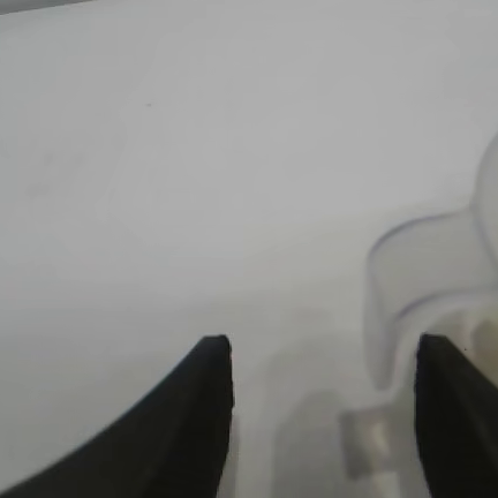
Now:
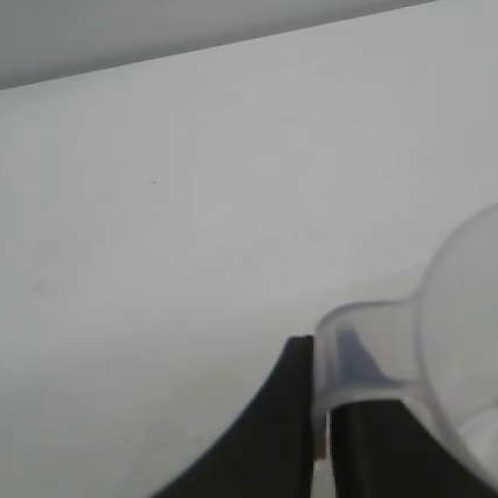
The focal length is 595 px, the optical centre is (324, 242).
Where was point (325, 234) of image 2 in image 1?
[324, 163]
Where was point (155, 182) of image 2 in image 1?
[166, 104]
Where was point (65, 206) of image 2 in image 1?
[78, 121]
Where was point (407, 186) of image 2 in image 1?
[411, 124]
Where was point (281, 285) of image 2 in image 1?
[276, 206]
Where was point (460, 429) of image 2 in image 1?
hidden
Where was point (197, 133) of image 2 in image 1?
[212, 61]
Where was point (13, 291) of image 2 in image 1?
[22, 192]
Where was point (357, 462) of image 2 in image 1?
on the gripper
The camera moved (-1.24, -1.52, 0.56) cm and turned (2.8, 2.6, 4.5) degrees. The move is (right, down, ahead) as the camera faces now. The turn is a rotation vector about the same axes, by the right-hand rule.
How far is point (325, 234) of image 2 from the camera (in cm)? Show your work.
Match in image 1: (324, 163)
Lens distortion: small
Without the rotation = (324, 163) rotated by (-2.8, -2.6, -4.5) degrees = (292, 194)
Parallax in y = 194 - 234 = -40 px
Pixels from centre = 194 - 242 = -48 px
Depth = (focal length * move down - pixels from centre * move ahead) / parallax = (595 * (-1.52) - (-48) * 0.56) / (-40) = (-904.4 - (-26.88)) / (-40) = -877.52 / (-40) = 21.9 cm
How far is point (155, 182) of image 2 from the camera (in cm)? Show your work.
Match in image 1: (166, 104)
Lens distortion: small
Without the rotation = (166, 104) rotated by (-2.8, -2.6, -4.5) degrees = (129, 147)
Parallax in y = 147 - 182 = -35 px
Pixels from centre = 147 - 242 = -95 px
Depth = (focal length * move down - pixels from centre * move ahead) / parallax = (595 * (-1.52) - (-95) * 0.56) / (-35) = (-904.4 - (-53.2)) / (-35) = -851.2 / (-35) = 24.3 cm
